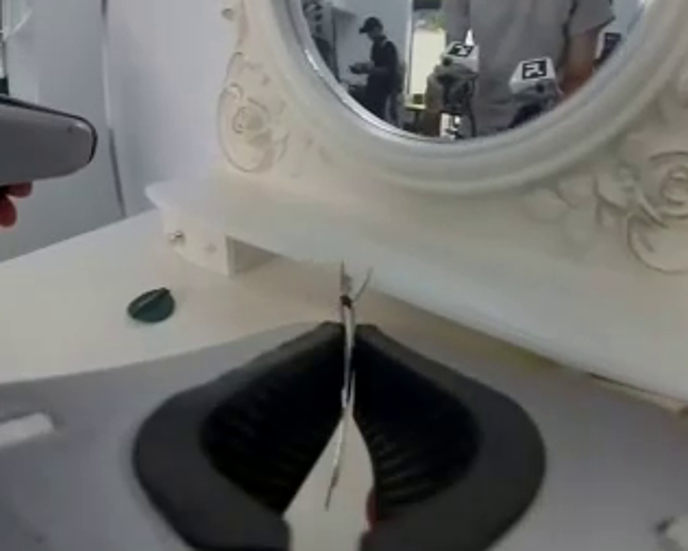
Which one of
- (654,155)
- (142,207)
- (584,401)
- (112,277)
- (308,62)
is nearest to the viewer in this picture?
(654,155)

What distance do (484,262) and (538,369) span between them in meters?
0.120

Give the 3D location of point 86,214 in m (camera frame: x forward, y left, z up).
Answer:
(1.048, 0.965, 0.165)

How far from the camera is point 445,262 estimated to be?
0.314 meters

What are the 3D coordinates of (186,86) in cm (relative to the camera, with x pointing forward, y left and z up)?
(59.4, 35.6, 39.2)

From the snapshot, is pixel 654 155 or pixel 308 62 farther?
pixel 308 62

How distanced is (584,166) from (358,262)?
0.226 m

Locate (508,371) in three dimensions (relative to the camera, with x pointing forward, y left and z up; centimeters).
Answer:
(31.0, -15.5, -9.9)

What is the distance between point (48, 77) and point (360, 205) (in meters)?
1.143

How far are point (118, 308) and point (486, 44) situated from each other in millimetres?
502

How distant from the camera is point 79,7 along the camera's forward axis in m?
0.664

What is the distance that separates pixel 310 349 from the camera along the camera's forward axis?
0.105 m

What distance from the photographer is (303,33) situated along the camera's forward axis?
33.7cm

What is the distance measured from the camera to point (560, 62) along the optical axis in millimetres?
221

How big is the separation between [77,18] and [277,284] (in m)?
1.162

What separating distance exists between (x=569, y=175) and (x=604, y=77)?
93mm

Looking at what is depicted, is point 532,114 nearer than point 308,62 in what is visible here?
Yes

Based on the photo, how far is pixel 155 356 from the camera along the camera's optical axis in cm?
31.2

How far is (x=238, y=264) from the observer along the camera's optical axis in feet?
1.397

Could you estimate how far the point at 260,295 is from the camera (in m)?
0.402

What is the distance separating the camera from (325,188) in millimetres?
414

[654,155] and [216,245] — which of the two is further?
[216,245]

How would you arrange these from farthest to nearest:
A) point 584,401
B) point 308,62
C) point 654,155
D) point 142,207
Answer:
point 142,207 > point 308,62 > point 584,401 > point 654,155
